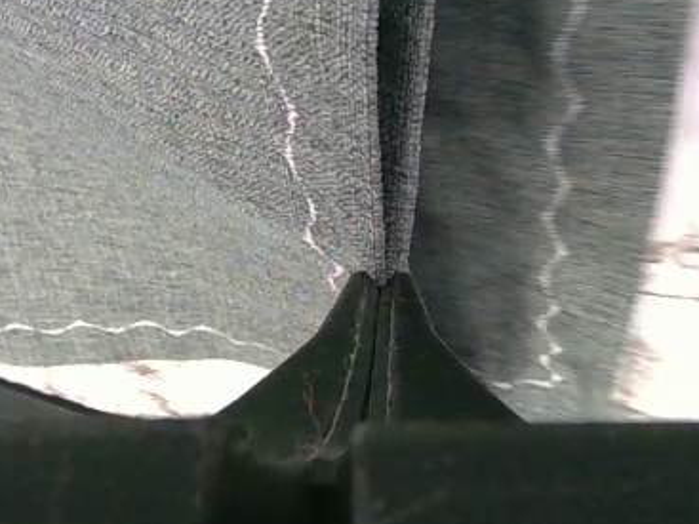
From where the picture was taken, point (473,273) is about 19.4 cm away.
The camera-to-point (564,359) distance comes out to 20.9 cm.
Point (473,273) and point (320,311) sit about 5.3 cm from each other.
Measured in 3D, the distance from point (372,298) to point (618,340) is 9.9 cm.
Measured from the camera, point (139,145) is 19.7 cm away.
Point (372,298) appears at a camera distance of 12.7 cm.
